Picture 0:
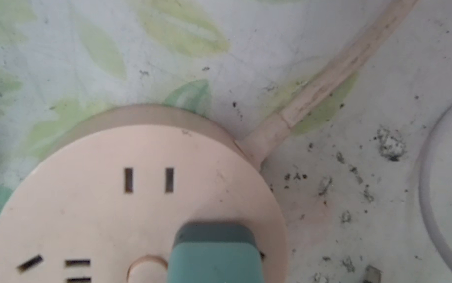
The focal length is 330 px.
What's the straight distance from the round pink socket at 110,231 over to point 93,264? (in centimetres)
1.1
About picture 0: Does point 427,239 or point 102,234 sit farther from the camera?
point 427,239
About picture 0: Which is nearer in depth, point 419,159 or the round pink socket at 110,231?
round pink socket at 110,231
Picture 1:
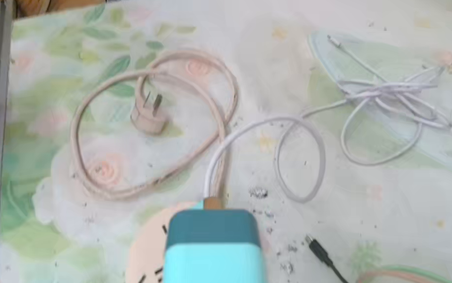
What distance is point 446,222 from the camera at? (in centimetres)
31.9
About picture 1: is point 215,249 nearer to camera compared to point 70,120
Yes.
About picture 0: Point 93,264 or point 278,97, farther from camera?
point 278,97
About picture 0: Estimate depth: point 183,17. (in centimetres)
12.1
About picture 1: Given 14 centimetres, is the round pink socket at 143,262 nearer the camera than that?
No.
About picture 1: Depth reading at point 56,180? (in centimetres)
33.2
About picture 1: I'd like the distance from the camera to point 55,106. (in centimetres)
38.8
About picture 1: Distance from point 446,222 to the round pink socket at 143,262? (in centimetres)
27.8
